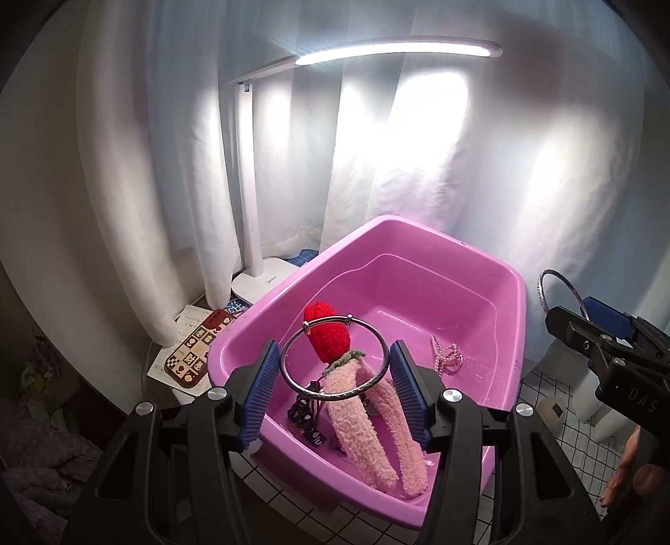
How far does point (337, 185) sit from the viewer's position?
0.44 metres

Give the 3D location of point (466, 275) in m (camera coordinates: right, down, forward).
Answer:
(0.205, -0.007, 0.366)

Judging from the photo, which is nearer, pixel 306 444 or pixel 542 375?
pixel 306 444

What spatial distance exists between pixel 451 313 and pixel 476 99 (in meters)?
0.34

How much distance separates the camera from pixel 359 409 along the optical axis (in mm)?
181

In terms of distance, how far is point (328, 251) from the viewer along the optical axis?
1.024 ft

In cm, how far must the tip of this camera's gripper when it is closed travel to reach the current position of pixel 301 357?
22.3

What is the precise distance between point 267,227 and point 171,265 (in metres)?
0.20

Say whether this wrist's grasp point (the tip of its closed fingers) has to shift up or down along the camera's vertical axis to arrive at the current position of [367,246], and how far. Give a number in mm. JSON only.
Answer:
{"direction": "up", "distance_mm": 85}

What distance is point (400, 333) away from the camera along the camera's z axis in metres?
0.45

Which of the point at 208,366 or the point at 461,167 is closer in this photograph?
the point at 208,366

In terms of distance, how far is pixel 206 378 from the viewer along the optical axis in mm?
358

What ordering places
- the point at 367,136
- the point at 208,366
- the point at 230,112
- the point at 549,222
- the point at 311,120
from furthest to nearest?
the point at 311,120
the point at 367,136
the point at 230,112
the point at 549,222
the point at 208,366

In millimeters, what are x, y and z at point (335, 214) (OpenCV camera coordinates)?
(1, -124, 480)

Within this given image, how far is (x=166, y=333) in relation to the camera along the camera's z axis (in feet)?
1.22

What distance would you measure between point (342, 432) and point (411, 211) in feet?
1.08

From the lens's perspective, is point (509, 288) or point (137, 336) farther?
point (137, 336)

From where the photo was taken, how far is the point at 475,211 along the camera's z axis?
1.217ft

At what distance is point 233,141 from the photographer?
1.128ft

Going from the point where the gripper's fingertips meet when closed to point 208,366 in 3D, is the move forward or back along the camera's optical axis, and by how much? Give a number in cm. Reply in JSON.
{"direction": "forward", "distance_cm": 5.3}

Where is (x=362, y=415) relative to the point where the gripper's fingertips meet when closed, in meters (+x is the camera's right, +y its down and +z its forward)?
(0.021, 0.069, 0.047)

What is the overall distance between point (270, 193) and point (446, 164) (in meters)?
0.30

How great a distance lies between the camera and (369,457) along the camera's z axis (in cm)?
15.1

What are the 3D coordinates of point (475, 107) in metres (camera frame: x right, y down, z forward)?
(0.185, -0.227, 0.245)

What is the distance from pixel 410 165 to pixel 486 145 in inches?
5.05

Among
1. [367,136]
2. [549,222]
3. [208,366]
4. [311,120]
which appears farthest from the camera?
[311,120]

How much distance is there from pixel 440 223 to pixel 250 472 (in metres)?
0.45
